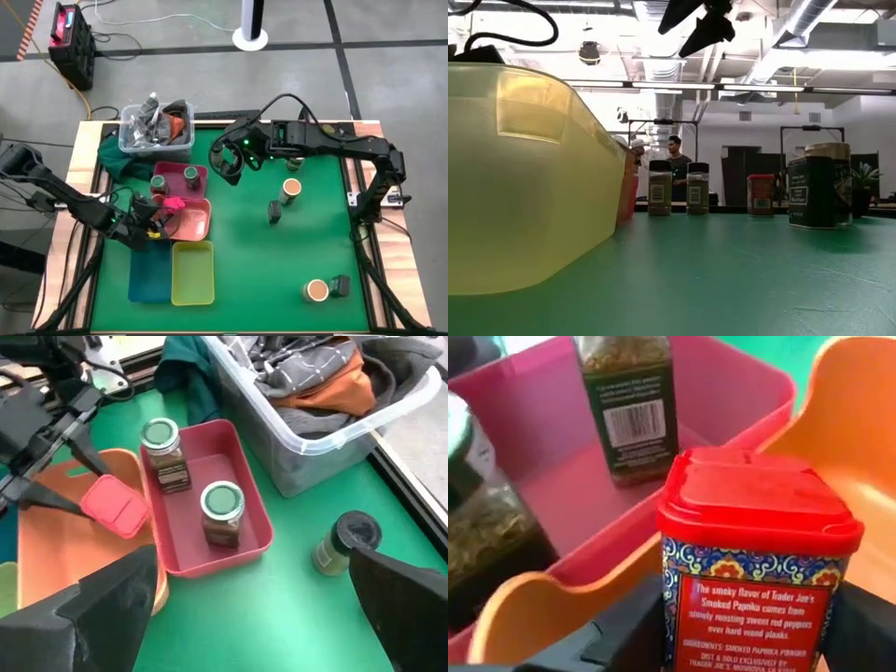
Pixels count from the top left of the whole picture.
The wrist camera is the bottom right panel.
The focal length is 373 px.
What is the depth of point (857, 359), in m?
0.16
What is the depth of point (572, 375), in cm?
21.5
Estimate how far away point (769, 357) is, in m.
0.31
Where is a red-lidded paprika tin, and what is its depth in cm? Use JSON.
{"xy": [754, 593], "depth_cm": 8.2}
